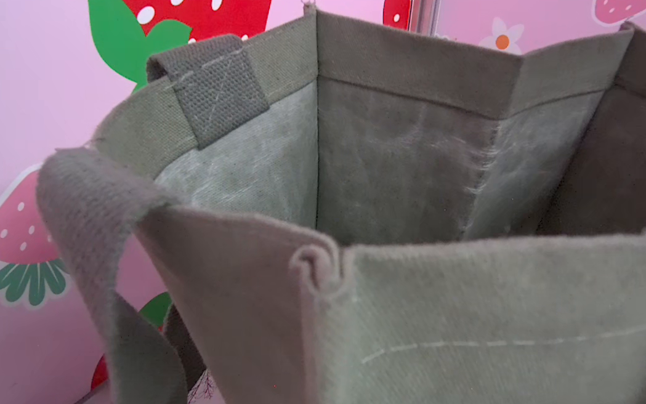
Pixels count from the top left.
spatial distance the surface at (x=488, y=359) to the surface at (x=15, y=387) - 364mm
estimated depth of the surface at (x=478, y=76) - 185mm
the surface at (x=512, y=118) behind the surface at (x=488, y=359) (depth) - 109mm
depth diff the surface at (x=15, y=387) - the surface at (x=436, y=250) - 250mm
